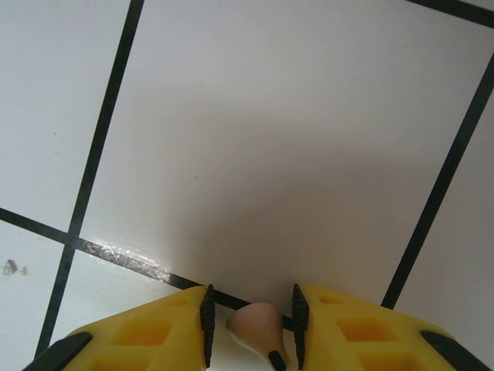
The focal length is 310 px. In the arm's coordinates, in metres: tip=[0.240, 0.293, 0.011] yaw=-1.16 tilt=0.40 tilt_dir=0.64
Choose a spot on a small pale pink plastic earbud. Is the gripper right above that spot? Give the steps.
Small pale pink plastic earbud: at (256, 325)
Spot straight below the gripper: (253, 301)
Error right in the picture ≈ 0.001 m
Error up in the picture ≈ -0.005 m
Picture right, in the arm's axes = (cos(yaw), sin(yaw)) = (cos(-1.16), sin(-1.16)) = (0.399, -0.917)
Picture up, in the arm's axes = (-sin(yaw), cos(yaw)) = (0.917, 0.399)
Move = error right × picture right + error up × picture up = 0.001 × (0.399, -0.917) + (-0.005) × (0.917, 0.399) = (-0.004, -0.003) m
Goal = tip + move = (0.240, 0.293) + (-0.004, -0.003) = (0.236, 0.290) m
Length of the move = √((-0.004)² + (-0.003)²) = 0.005 m
Lined up (within 0.02 m)? 0.005 < 0.02, so yes
